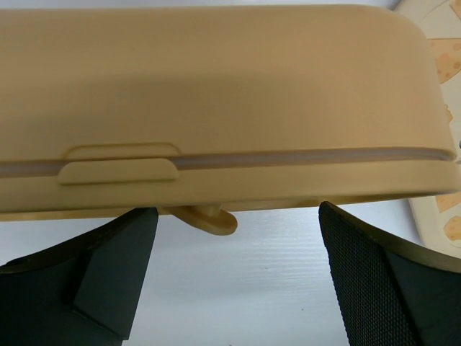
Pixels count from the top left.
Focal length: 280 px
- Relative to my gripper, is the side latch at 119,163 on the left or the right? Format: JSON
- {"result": "left"}
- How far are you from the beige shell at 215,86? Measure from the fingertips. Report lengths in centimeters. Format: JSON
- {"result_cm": 7.5}
